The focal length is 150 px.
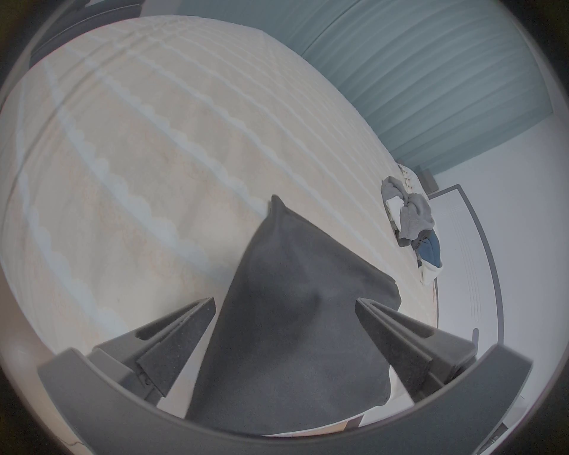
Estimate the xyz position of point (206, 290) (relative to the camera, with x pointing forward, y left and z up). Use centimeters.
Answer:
(10.4, 5.8, -4.7)

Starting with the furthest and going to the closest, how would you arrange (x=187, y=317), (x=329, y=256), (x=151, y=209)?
(x=329, y=256)
(x=151, y=209)
(x=187, y=317)

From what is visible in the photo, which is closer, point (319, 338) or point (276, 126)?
point (319, 338)

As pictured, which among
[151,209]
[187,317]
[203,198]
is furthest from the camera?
[203,198]

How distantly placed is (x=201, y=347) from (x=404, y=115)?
68.78 inches

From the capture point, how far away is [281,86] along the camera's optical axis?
28.8 cm

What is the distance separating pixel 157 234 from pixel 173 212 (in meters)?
0.021

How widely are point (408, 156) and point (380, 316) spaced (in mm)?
1858

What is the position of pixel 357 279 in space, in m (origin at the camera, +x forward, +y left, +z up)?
(0.195, -0.103, -0.071)

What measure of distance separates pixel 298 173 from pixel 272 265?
0.138 metres

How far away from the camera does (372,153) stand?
0.554 meters

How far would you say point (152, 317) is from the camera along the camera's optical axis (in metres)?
0.075

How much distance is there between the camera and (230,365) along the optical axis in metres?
0.083

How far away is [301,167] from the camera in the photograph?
0.218 metres

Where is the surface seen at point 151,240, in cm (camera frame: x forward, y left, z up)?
(9.1, 9.6, -0.9)

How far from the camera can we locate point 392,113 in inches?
37.91

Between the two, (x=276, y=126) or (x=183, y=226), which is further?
(x=276, y=126)

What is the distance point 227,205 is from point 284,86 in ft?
1.220

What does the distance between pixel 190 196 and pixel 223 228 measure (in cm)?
4.0

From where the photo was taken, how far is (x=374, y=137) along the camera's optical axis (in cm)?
78.9

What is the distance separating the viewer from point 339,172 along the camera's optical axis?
0.946ft

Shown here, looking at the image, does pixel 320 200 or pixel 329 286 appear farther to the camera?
pixel 320 200

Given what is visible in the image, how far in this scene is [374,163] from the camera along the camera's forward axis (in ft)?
1.670
